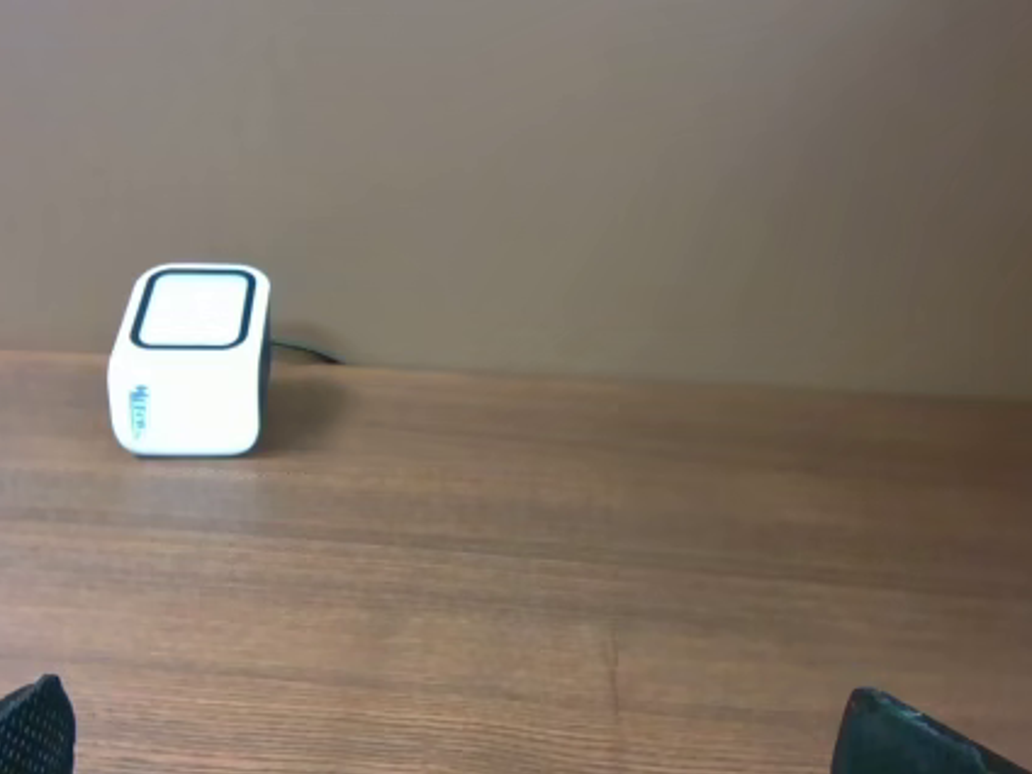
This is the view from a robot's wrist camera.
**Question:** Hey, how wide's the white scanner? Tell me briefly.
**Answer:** Maybe 3.7 inches.

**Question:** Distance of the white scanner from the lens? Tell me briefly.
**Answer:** Somewhere near 18.9 inches.

